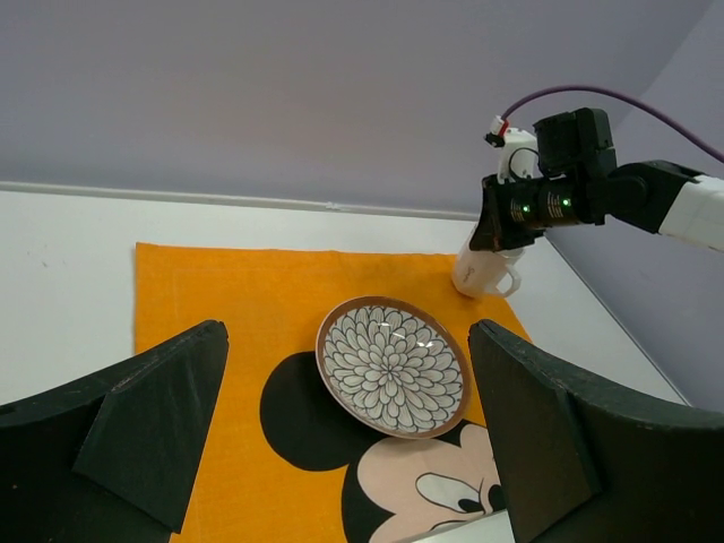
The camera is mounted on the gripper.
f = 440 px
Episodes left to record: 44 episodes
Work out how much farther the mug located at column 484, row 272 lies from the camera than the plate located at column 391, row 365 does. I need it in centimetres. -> 10.7
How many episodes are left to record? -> 44 episodes
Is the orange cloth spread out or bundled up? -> The orange cloth is spread out flat.
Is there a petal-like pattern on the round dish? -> Yes, there is.
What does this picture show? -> A robot arm reaches toward a white mug beside a patterned dish on an orange cloth with a cartoon mouse design, with dark gripper fingers in the foreground.
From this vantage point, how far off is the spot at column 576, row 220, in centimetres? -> 47.4
